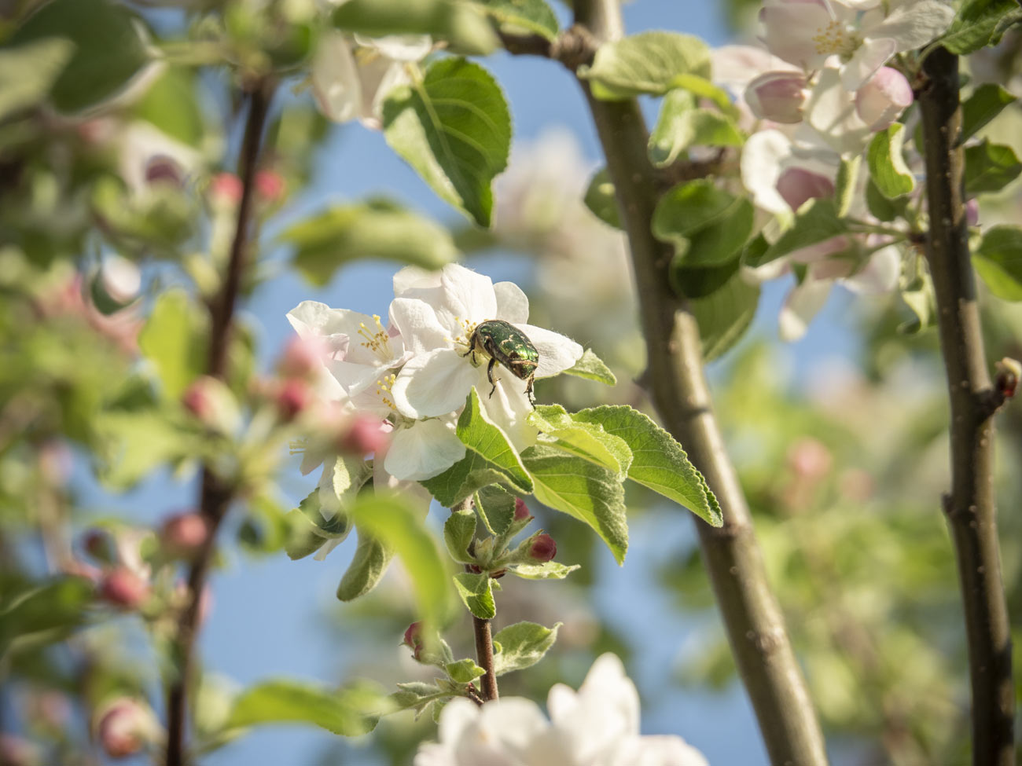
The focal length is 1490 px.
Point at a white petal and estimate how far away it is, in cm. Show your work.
Location: (336, 78)
Edge pixels: (329, 31), (343, 122)
Apparent size = sqrt((343 - 329)**2 + (122 - 31)**2) = 92 px
Actual size ~ 2.3 cm
Depth = focal length * actual size / apparent size = 1490 * 2.3 / 92 = 37.2 cm
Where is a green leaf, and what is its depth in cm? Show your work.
Location: (366, 238)
Edge pixels: (282, 240), (450, 236)
Apparent size = sqrt((450 - 282)**2 + (240 - 236)**2) = 168 px
Actual size ~ 4.9 cm
Depth = focal length * actual size / apparent size = 1490 * 4.9 / 168 = 43.5 cm
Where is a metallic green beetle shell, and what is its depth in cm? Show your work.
Location: (506, 346)
Edge pixels: (476, 325), (535, 368)
Apparent size = sqrt((535 - 476)**2 + (368 - 325)**2) = 73 px
Actual size ~ 1.5 cm
Depth = focal length * actual size / apparent size = 1490 * 1.5 / 73 = 30.6 cm
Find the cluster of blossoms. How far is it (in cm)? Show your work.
Location: (426, 366)
Edge pixels: (322, 376), (582, 351)
Apparent size = sqrt((582 - 322)**2 + (376 - 351)**2) = 261 px
Actual size ~ 5.5 cm
Depth = focal length * actual size / apparent size = 1490 * 5.5 / 261 = 31.4 cm
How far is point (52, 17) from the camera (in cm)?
34.7
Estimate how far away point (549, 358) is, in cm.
31.1
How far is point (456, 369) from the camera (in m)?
0.308
